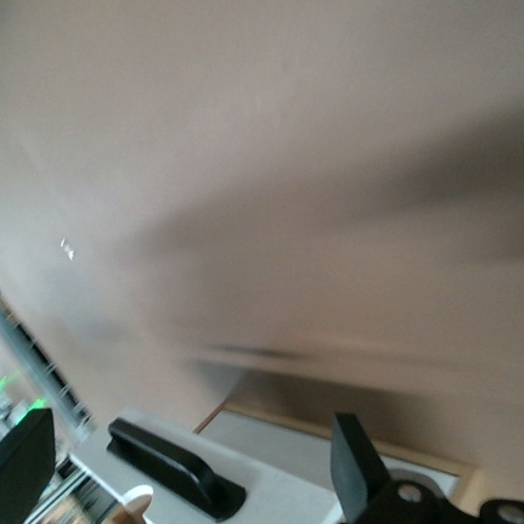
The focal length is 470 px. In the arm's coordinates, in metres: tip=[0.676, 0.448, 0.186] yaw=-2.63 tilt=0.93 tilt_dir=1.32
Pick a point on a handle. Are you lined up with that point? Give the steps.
Handle: pixel (170, 466)
Going straight down, the gripper lands at: (429, 187)
Gap right in the image ~ -0.084 m
Gap up in the image ~ -0.233 m
Image right, in the arm's axes = (cos(yaw), sin(yaw)) = (cos(-2.63), sin(-2.63)) = (-0.872, -0.490)
Image up, in the arm's axes = (-sin(yaw), cos(yaw)) = (0.490, -0.872)
Move = gap right * image right + gap up * image up = -0.084 * (-0.872, -0.490) + (-0.233) * (0.490, -0.872) = (-0.041, 0.244) m
New position = tip + move = (0.676, 0.448) + (-0.041, 0.244) = (0.635, 0.692) m
Length of the move = sqrt((-0.041)**2 + 0.244**2) = 0.247 m
Lined up (within 0.02 m)? 0.247 >= 0.02, so no
